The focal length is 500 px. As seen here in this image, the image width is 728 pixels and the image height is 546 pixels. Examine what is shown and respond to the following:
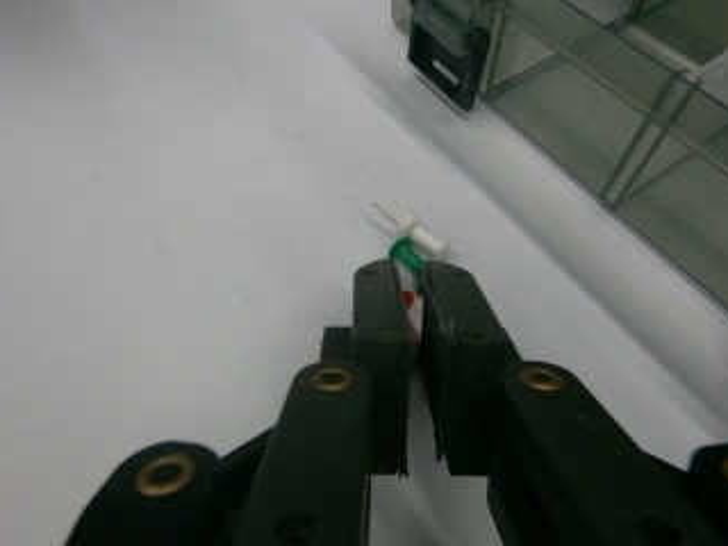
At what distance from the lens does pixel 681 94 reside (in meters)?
0.091

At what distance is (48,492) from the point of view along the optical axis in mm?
100

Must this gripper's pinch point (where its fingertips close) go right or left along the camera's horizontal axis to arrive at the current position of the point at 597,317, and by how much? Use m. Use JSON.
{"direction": "right", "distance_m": 0.044}

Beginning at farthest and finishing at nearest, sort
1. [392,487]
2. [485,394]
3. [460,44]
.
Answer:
[460,44] → [392,487] → [485,394]

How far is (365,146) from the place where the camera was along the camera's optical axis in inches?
5.58

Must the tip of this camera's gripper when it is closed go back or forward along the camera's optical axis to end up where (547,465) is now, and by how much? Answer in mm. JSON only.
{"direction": "back", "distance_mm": 59}

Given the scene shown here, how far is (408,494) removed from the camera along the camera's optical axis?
0.098 m

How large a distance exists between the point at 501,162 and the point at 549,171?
0.013 m

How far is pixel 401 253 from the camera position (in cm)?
12.1

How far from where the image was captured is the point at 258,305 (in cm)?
11.9

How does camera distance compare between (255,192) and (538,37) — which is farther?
(255,192)

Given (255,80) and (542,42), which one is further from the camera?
(255,80)

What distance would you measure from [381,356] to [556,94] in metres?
0.083

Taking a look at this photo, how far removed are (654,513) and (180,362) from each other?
0.314 ft

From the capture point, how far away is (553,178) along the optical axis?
0.134 metres

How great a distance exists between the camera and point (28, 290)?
124mm

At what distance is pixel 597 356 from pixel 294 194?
0.085 meters

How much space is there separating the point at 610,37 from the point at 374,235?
0.067m

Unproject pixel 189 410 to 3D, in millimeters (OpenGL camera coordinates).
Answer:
(-38, -30, -107)

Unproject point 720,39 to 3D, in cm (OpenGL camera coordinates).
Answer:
(10.3, 6.7, -14.1)

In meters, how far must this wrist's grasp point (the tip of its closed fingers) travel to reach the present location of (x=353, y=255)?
0.020

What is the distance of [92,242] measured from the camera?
13.0 centimetres

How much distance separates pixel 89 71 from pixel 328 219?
0.335ft

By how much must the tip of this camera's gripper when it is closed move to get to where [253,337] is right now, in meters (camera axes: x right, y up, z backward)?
(-0.035, -0.009, -0.002)

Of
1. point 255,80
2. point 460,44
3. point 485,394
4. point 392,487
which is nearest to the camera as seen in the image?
point 485,394

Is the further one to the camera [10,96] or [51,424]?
[10,96]

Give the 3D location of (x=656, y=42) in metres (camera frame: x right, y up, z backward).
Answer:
(0.093, 0.073, -0.155)
